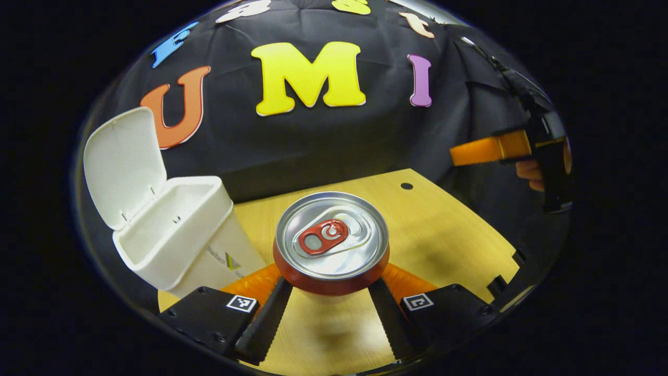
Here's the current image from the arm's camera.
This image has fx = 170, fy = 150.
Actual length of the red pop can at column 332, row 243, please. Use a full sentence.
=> Tip to tip, the red pop can at column 332, row 243 measures about 2.9 centimetres.
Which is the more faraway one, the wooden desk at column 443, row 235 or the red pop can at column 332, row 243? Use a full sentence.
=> Out of the wooden desk at column 443, row 235 and the red pop can at column 332, row 243, the one further from the camera is the wooden desk.
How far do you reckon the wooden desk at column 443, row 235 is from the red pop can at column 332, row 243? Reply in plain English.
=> Straight-line distance, the wooden desk at column 443, row 235 to the red pop can at column 332, row 243: 47.7 centimetres.
